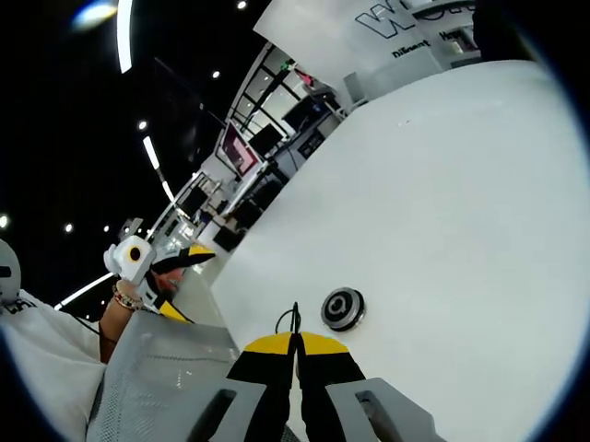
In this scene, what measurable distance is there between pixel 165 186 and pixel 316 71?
4.008 metres

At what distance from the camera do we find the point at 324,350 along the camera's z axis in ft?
0.260

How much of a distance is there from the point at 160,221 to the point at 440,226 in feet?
19.228

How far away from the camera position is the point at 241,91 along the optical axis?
9.887ft

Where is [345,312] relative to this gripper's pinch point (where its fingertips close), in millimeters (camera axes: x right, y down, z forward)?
(39, 7, 37)

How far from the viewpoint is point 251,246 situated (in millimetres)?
541

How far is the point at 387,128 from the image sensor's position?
41.8 centimetres

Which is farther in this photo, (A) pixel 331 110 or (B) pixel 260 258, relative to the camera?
(A) pixel 331 110

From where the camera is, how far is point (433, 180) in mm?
201

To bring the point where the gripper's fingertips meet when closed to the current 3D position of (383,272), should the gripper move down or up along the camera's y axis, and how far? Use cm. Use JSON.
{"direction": "up", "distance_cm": 2.5}

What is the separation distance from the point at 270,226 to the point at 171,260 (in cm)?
29.5

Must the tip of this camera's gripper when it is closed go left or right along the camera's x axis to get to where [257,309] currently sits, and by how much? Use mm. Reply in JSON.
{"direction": "left", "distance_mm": 69}

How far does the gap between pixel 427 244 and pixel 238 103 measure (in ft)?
15.025

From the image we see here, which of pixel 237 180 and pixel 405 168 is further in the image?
pixel 237 180

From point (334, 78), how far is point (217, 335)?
2.585 m

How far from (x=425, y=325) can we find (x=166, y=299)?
1.058 feet

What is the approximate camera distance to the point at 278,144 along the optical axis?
265.6 centimetres

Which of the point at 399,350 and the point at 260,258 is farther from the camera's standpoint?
the point at 260,258

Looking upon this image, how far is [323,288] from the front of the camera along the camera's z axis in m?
0.232

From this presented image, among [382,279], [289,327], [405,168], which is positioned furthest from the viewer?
[405,168]

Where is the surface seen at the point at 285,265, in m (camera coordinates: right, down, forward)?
(-0.020, 0.050, 0.334)

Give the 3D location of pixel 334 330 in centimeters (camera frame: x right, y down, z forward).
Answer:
(3.6, 9.1, 17.1)

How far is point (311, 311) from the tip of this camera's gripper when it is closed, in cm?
9.8

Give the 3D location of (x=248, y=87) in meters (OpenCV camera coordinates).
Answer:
(-1.022, -3.172, 3.136)

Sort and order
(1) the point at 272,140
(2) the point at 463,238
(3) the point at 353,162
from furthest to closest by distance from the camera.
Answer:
1. (1) the point at 272,140
2. (3) the point at 353,162
3. (2) the point at 463,238

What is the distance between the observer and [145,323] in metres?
0.236

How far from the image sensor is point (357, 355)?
141 millimetres
